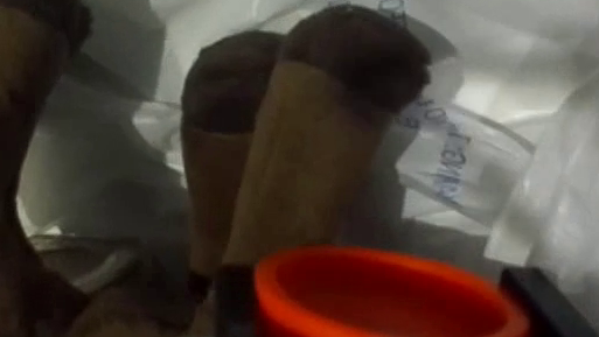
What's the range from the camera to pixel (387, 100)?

Approx. 18.6 centimetres.

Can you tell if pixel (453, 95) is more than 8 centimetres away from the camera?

Yep.

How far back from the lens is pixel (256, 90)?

Approx. 19.1 centimetres.

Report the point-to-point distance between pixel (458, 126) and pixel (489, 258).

Approx. 3.0 centimetres.

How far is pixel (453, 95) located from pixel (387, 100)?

Approx. 1.6 centimetres.

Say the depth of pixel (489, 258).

Approx. 19.3 centimetres.

